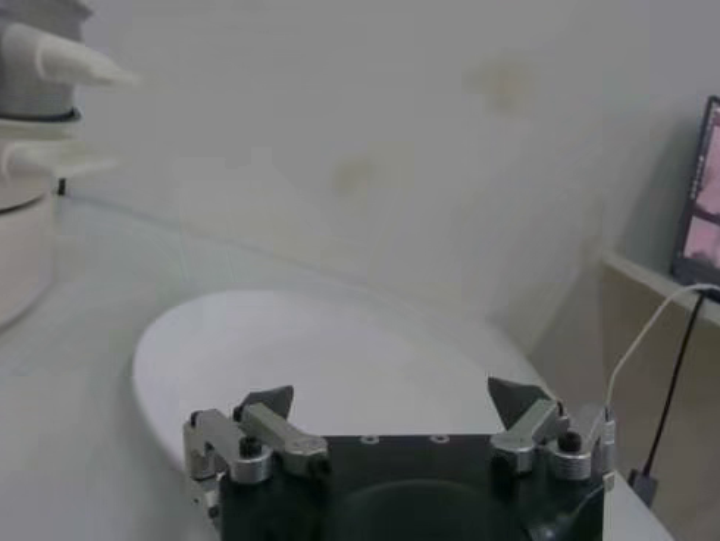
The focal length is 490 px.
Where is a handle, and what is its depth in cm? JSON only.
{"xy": [59, 59], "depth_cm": 25.8}
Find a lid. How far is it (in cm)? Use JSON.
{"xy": [382, 380], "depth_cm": 44.2}
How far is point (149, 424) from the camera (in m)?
0.257
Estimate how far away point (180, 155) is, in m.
0.631
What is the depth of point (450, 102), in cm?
65.4
